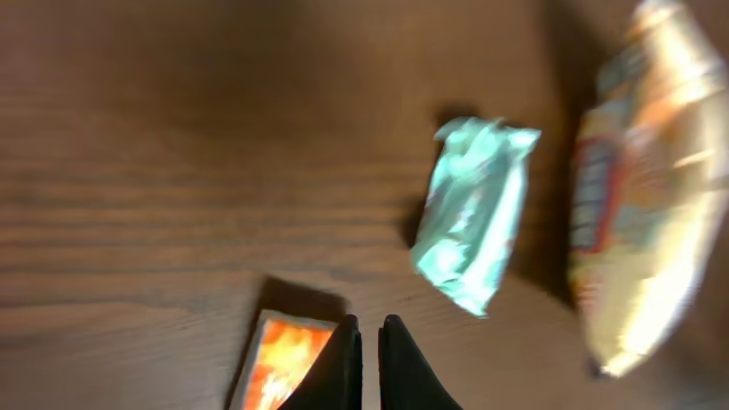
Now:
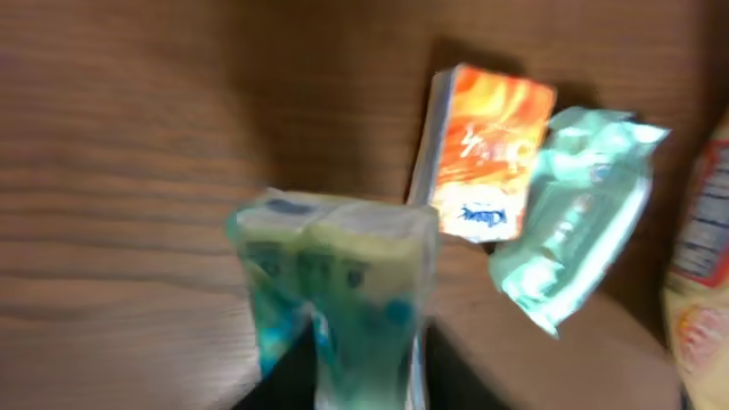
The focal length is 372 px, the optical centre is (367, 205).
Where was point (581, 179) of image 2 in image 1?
[475, 176]
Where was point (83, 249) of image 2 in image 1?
[41, 276]
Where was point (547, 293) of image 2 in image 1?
[459, 270]
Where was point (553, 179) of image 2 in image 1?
[452, 179]
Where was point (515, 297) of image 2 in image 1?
[437, 282]
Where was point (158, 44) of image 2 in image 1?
[112, 96]
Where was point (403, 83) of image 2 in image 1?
[321, 115]
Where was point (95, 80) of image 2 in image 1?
[56, 127]
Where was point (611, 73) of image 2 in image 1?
[488, 97]
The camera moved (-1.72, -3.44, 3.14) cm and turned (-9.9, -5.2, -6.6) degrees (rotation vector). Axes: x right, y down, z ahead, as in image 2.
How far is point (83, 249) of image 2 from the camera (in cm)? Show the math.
In image 1: (41, 276)
Lens distortion: small
With the camera's turn undone = (41, 276) rotated by (9.9, 5.2, 6.6) degrees = (97, 175)
Shift in y = 175 - 249 = -74 px
Pixels from centre = 175 - 205 = -30 px
Depth = (focal length * move down - pixels from centre * move ahead) / shift = (372 * (-3.44) - (-30) * 3.14) / (-74) = (-1279.68 - (-94.2)) / (-74) = -1185.48 / (-74) = 16.0 cm
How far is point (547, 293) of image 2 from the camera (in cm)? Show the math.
In image 1: (459, 270)
Lens distortion: small
With the camera's turn undone = (459, 270) rotated by (9.9, 5.2, 6.6) degrees = (489, 218)
Shift in y = 218 - 293 = -75 px
Pixels from centre = 218 - 205 = 13 px
Depth = (focal length * move down - pixels from centre * move ahead) / shift = (372 * (-3.44) - 13 * 3.14) / (-75) = (-1279.68 - 40.82) / (-75) = -1320.5 / (-75) = 17.6 cm
